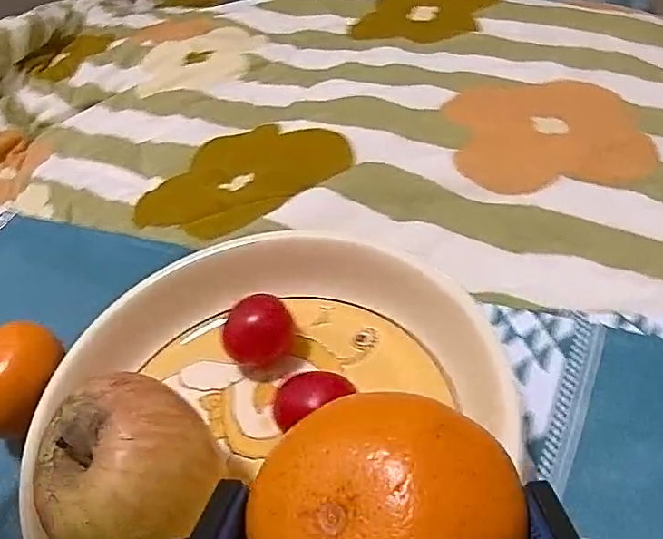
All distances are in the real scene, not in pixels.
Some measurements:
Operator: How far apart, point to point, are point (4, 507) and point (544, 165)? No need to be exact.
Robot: Approximately 62 centimeters.
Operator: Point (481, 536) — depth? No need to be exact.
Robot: Approximately 8 centimeters.
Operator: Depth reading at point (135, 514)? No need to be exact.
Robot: Approximately 14 centimeters.
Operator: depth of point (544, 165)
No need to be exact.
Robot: Approximately 62 centimeters.
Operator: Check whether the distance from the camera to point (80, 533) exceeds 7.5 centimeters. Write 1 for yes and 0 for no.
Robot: 1
